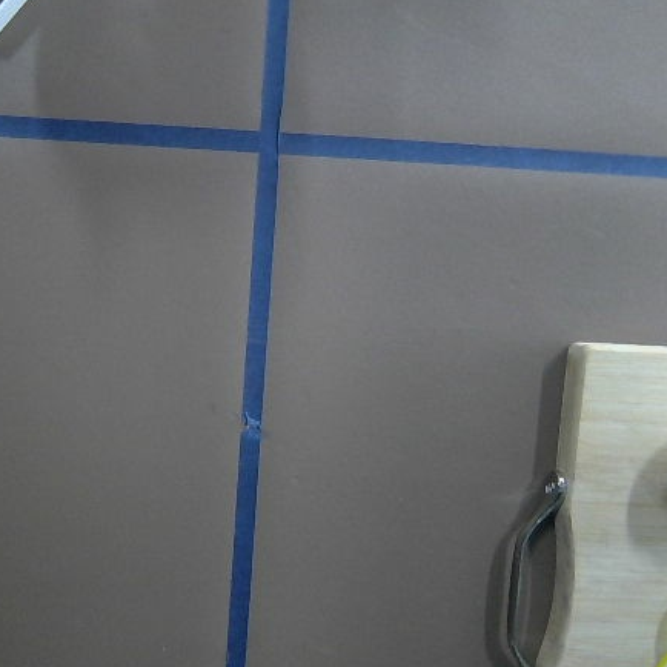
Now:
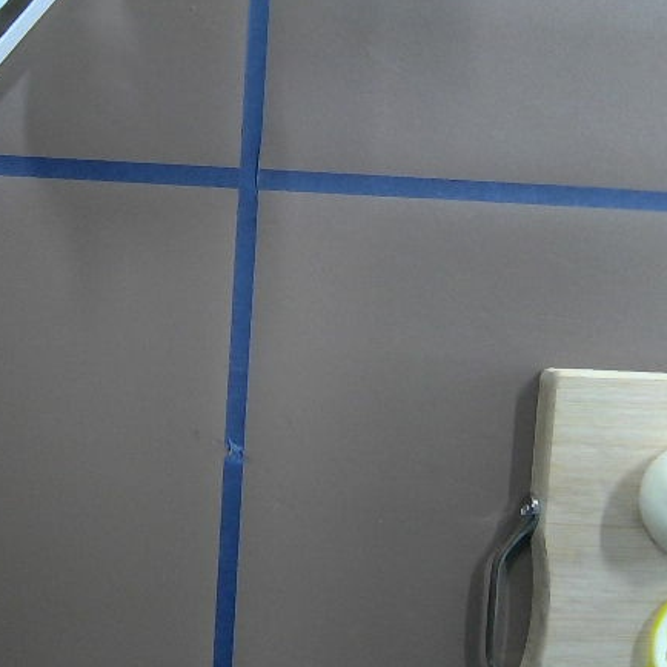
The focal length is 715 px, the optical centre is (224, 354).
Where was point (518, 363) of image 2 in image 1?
[546, 337]
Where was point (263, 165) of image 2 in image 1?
[285, 128]
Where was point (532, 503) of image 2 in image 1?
[558, 481]
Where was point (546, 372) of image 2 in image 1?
[574, 346]
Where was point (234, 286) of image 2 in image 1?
[252, 255]
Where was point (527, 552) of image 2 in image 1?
[551, 530]
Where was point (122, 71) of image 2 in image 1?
[137, 28]
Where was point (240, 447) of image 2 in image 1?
[257, 422]
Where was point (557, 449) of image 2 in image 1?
[585, 426]
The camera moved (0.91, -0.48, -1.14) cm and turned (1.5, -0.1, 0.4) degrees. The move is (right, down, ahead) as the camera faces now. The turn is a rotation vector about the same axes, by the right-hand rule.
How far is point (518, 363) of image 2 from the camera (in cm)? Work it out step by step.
Same point in image 1: (546, 337)
Lens distortion: small
Without the rotation = (546, 337) rotated by (-1.5, 0.1, -0.4) degrees = (547, 353)
Disparity in x = 547 - 518 = 29 px
Pixels from centre = 547 - 224 = 323 px
Depth = (focal length * move right - pixels from centre * move ahead) / disparity = (715 * 0.91 - 323 * (-1.14)) / 29 = (650.65 - (-368.22)) / 29 = 1018.87 / 29 = 35.1 cm
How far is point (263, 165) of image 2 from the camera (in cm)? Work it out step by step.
Same point in image 1: (285, 128)
Lens distortion: small
Without the rotation = (285, 128) rotated by (-1.5, 0.1, -0.4) degrees = (284, 148)
Disparity in x = 284 - 263 = 21 px
Pixels from centre = 284 - 224 = 60 px
Depth = (focal length * move right - pixels from centre * move ahead) / disparity = (715 * 0.91 - 60 * (-1.14)) / 21 = (650.65 - (-68.4)) / 21 = 719.05 / 21 = 34.2 cm
